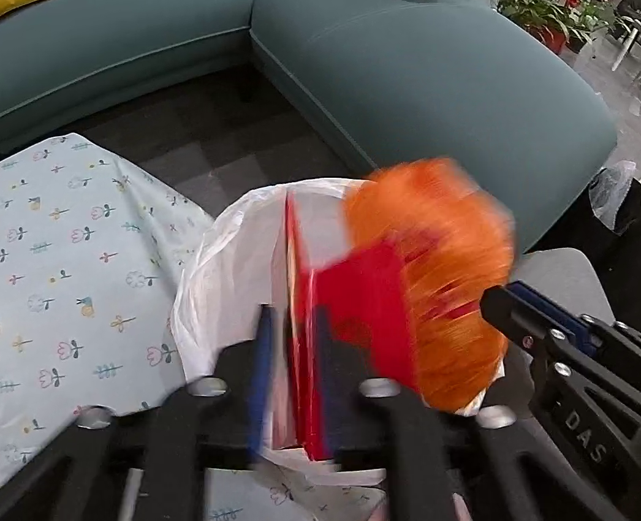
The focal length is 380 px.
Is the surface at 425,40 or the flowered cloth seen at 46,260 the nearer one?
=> flowered cloth seen at 46,260
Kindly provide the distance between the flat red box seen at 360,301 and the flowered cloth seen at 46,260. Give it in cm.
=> 29.9
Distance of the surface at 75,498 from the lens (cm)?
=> 4.4
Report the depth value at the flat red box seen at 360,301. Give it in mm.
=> 127
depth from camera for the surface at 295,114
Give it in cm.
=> 106.6
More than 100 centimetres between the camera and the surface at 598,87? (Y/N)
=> Y
